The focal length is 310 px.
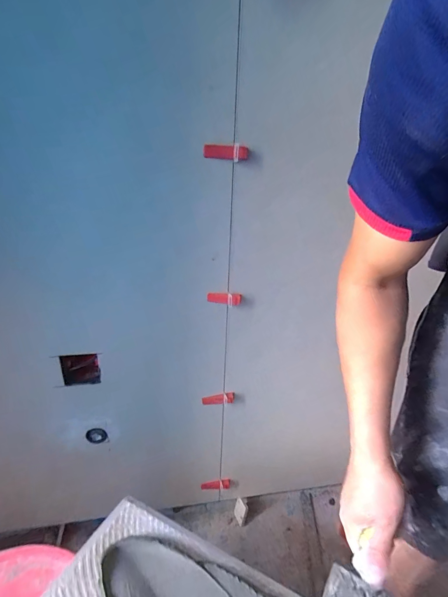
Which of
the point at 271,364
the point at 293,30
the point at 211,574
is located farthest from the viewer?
the point at 271,364

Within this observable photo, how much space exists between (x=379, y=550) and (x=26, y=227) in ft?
2.246

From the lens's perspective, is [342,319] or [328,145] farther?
[328,145]

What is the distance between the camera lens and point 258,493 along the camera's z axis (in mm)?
872

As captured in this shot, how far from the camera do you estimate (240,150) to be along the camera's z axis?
531 mm

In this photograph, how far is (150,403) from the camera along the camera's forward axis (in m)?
0.716

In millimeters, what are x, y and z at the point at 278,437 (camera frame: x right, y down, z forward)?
(136, 350, 787)

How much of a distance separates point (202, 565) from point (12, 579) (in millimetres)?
281

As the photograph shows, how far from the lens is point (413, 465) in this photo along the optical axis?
461 mm

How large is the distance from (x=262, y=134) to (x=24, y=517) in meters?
1.013

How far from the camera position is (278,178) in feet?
1.957

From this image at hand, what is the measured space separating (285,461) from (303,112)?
2.635ft

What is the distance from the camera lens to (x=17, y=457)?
748mm

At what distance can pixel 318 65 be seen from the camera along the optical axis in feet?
1.815

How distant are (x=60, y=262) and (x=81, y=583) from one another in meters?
0.518

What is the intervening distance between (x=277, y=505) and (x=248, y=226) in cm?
81.2

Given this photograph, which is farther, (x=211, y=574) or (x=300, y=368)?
(x=300, y=368)

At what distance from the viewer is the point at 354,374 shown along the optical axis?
397mm

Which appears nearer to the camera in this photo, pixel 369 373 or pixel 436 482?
pixel 369 373

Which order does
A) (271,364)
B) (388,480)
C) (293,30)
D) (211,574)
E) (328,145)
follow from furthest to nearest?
(271,364) > (328,145) > (293,30) > (211,574) > (388,480)

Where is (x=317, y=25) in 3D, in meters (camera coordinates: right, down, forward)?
(0.157, -0.457, 0.525)

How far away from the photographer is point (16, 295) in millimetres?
640

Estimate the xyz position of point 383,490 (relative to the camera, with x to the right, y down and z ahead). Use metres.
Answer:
(0.184, 0.222, 0.362)
